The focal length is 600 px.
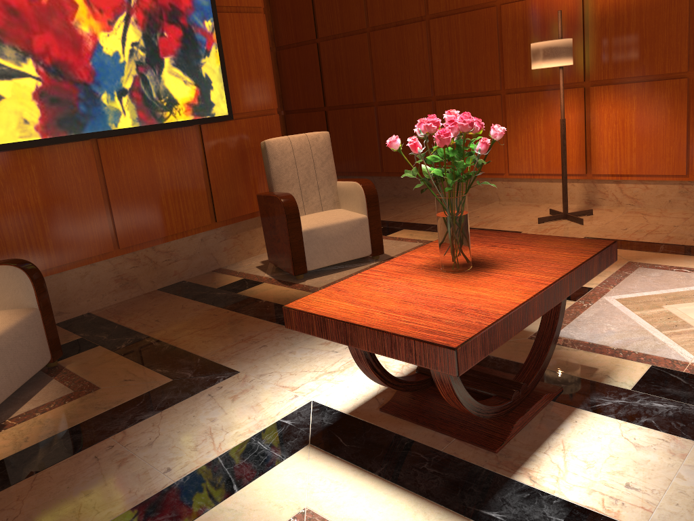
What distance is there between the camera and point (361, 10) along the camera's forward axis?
6595 millimetres

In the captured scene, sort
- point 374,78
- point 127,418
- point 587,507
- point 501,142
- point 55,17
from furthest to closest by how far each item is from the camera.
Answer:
1. point 374,78
2. point 501,142
3. point 55,17
4. point 127,418
5. point 587,507

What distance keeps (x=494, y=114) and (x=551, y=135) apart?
61cm

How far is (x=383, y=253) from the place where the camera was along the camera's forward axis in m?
4.47

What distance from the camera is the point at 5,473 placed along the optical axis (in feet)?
7.36

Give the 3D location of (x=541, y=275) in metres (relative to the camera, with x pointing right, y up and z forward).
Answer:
(0.68, -0.14, 2.12)

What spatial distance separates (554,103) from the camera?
5.37 meters

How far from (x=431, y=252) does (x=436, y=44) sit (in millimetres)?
4066

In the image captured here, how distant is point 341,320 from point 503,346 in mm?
1202

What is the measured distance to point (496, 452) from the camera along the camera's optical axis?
2.02 meters

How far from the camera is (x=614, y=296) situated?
10.7 ft

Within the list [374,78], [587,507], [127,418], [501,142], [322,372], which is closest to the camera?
[587,507]

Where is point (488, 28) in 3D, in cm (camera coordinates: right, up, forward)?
(133, 195, 562)

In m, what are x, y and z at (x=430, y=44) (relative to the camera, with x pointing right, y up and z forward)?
(0.85, 1.96, 6.12)

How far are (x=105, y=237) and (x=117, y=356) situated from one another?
1102 mm

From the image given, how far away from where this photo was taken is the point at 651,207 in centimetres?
507

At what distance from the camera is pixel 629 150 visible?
5.03 metres

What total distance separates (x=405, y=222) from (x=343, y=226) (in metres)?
1.43

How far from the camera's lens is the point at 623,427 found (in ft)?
6.85

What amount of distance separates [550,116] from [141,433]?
14.5 feet

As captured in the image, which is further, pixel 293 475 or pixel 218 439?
pixel 218 439

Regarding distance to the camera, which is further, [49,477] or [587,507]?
[49,477]

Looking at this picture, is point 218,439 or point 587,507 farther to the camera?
point 218,439
